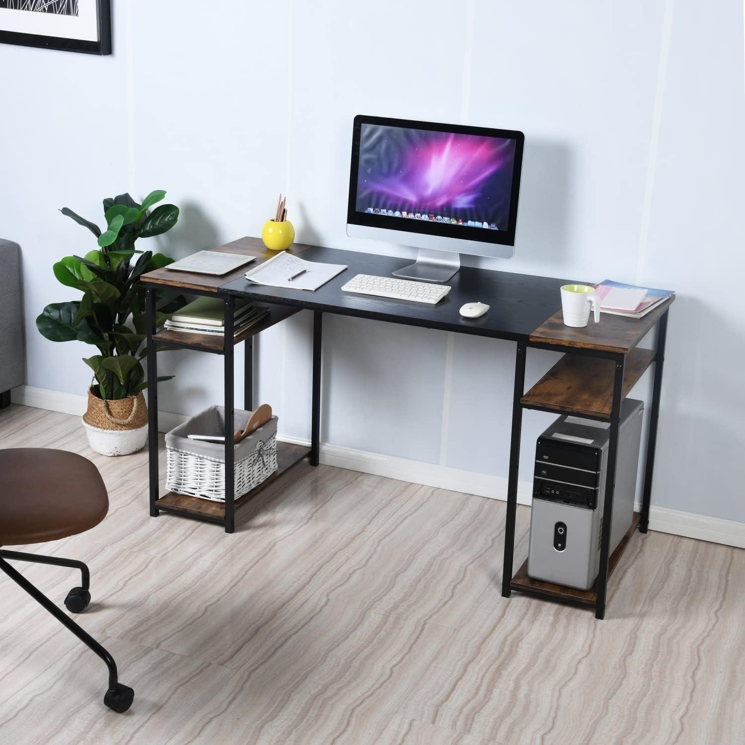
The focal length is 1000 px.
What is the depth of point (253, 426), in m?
3.070
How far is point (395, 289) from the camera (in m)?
2.748
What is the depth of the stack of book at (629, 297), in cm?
268.2
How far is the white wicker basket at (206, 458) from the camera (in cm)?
307.6
